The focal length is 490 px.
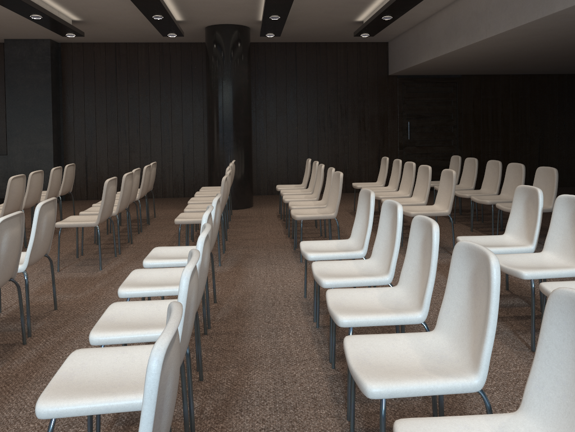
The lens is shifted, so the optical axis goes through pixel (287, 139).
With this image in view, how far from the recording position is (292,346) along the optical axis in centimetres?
311

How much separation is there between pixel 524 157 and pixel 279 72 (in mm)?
5607

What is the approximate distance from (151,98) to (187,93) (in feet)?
2.41

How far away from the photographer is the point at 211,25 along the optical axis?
27.5 ft

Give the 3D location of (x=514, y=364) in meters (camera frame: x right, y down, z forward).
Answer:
(1.31, 1.29, 2.83)

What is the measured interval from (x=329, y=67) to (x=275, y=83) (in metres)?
1.19

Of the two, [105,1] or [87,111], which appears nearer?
[105,1]

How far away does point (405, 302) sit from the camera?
2.58m

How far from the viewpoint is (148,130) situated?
32.7 feet

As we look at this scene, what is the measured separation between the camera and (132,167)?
9962mm

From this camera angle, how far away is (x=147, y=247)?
580 centimetres

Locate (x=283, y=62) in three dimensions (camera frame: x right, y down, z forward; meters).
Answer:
(-0.09, -1.60, 10.18)

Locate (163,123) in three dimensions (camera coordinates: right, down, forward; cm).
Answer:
(-251, -33, 1000)

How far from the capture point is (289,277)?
14.9 feet

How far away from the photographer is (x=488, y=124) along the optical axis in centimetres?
1057

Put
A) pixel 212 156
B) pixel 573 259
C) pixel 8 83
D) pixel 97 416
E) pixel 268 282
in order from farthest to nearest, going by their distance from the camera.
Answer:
1. pixel 8 83
2. pixel 212 156
3. pixel 268 282
4. pixel 573 259
5. pixel 97 416

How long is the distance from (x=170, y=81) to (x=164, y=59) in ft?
1.55

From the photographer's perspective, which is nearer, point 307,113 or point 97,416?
point 97,416

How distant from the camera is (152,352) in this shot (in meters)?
1.12

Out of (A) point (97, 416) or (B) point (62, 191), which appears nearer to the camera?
(A) point (97, 416)

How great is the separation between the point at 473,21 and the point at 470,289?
17.2 ft

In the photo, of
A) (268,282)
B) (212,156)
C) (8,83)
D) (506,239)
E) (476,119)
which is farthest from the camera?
(476,119)

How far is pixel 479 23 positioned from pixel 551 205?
2440 millimetres
